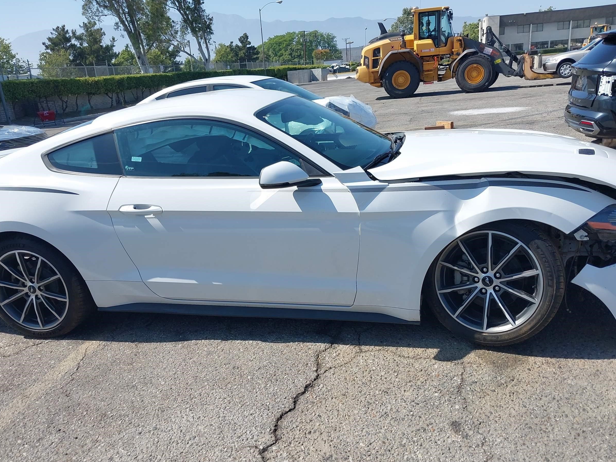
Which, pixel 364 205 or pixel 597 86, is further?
pixel 597 86

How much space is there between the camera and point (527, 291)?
2.95m

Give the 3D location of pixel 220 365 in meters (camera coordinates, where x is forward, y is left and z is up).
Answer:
(3.14, 0.54, -0.83)

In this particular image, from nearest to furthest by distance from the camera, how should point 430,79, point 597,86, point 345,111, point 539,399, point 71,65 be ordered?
point 539,399
point 597,86
point 345,111
point 430,79
point 71,65

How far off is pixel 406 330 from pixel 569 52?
826 inches

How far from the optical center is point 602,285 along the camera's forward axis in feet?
8.81

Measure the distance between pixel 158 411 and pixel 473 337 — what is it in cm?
183

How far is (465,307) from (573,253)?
2.15 feet

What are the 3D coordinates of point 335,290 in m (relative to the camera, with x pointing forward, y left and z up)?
(3.09, -0.17, -0.36)

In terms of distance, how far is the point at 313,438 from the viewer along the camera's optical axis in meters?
2.45

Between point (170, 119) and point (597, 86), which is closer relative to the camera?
point (170, 119)

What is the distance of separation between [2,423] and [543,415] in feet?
9.31

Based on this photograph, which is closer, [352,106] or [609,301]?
[609,301]

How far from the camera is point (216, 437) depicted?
8.32 ft

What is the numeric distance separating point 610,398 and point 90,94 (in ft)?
112

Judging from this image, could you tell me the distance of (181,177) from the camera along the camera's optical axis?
3327 millimetres

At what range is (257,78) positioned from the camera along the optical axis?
28.4ft

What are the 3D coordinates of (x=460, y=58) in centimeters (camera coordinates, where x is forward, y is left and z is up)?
(1778, -527, 596)

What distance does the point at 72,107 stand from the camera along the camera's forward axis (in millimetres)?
30364

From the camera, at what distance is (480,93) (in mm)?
17608

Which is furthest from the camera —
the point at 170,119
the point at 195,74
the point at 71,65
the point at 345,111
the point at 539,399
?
the point at 71,65

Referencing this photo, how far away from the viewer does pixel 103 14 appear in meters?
45.1

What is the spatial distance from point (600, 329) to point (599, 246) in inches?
24.4
